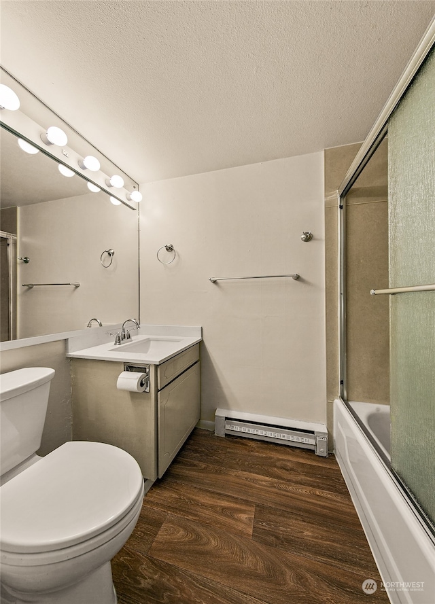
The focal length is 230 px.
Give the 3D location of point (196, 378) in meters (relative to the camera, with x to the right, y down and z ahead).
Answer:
(-0.17, 0.61, 1.81)

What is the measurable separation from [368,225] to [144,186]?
1.84 meters

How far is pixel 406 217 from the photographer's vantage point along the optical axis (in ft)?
2.78

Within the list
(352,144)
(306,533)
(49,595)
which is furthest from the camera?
(352,144)

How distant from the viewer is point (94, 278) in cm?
161

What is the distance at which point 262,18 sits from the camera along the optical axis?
88cm

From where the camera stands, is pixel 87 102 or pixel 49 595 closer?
pixel 49 595

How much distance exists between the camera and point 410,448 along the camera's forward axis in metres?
0.82

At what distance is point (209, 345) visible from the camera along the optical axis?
6.20ft

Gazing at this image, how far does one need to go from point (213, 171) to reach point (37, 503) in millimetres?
2126

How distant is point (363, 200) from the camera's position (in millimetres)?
1559

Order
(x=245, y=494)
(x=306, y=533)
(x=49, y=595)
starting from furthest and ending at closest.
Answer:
(x=245, y=494) > (x=306, y=533) > (x=49, y=595)

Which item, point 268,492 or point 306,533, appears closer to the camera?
point 306,533

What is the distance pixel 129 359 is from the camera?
128 cm

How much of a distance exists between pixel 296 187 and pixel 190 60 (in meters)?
1.00

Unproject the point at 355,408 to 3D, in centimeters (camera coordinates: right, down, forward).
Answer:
(90, 69, 149)

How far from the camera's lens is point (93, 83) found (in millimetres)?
1112

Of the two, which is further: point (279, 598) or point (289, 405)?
point (289, 405)

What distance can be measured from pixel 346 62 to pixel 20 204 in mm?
1678

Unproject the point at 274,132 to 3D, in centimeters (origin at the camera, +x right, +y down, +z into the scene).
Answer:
(36, -108, 147)

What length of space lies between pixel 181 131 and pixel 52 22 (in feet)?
2.31

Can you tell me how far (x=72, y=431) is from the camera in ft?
4.64

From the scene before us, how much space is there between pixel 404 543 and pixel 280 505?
61cm
